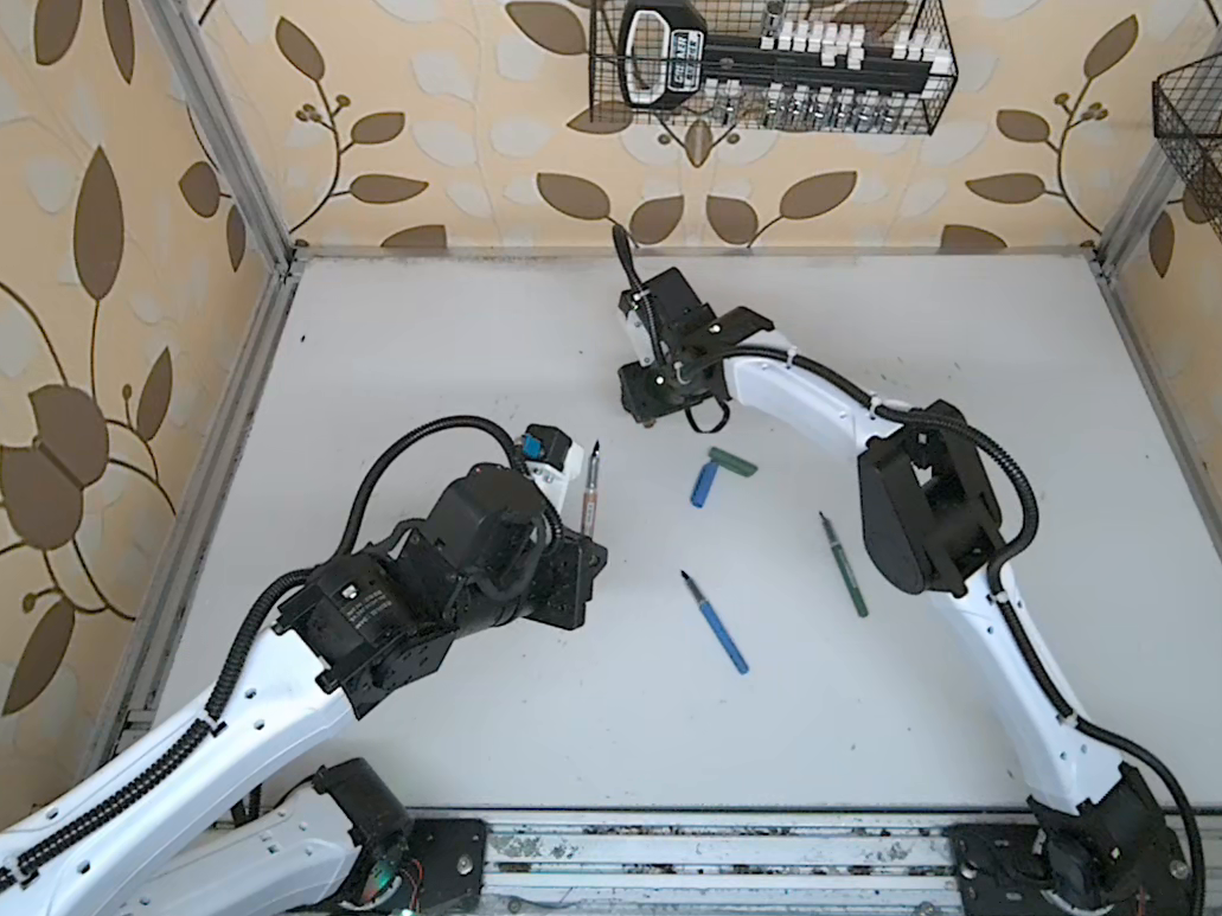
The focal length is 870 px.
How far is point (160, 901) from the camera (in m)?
0.516
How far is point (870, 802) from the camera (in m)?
0.791
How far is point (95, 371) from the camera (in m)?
0.866
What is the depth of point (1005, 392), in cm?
108.2
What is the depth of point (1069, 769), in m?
0.650
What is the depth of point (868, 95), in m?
0.874
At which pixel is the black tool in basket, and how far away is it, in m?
(669, 53), 0.846 m
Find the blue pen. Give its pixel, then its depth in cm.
(717, 625), 88.5 cm
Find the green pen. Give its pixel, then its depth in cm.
(863, 610), 89.9 cm
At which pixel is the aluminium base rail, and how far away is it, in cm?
(1009, 879), 74.1 cm
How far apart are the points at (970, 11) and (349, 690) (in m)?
0.919
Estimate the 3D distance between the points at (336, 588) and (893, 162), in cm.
88.7
